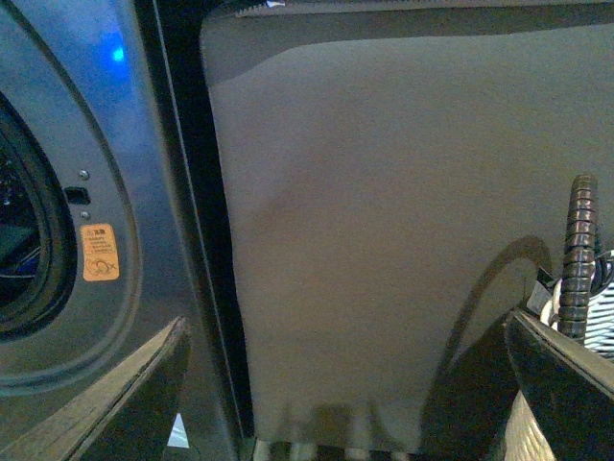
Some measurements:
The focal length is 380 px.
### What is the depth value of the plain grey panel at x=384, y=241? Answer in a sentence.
It's 33.9 centimetres away.

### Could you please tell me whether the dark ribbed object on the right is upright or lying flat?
It is upright.

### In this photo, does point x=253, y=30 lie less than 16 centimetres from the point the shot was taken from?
No

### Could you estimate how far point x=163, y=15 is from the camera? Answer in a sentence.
I'd estimate 26.6 centimetres.

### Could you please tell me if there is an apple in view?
No, there is no apple in view.

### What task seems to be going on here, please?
Probably doing laundry

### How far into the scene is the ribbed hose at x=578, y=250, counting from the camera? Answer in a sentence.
I'd estimate 19.1 centimetres.

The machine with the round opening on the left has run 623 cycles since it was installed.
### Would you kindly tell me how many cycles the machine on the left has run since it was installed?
623 cycles

